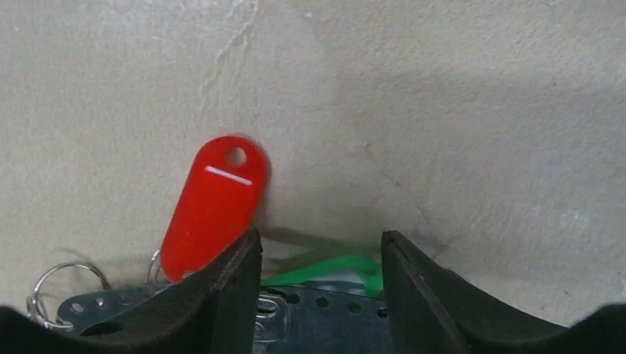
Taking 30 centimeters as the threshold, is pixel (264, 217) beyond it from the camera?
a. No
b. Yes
a
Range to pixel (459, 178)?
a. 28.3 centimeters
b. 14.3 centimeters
b
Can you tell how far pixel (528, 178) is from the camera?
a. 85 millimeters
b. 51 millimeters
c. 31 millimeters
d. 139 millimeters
d
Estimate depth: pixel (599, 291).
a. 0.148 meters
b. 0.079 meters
a
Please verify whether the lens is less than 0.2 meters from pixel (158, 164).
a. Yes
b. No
a
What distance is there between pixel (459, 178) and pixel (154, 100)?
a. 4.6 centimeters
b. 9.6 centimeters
b
